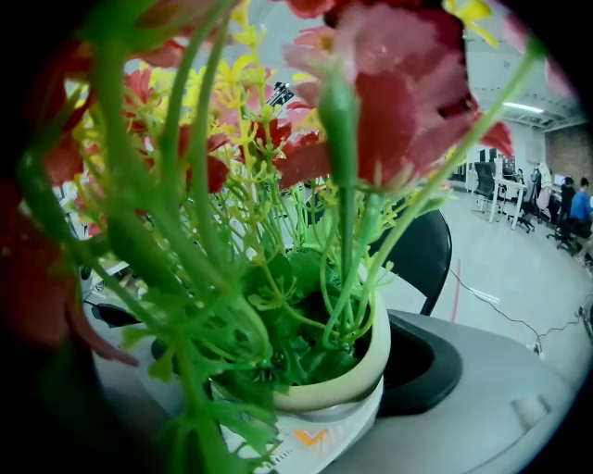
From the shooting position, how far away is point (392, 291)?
0.235 metres

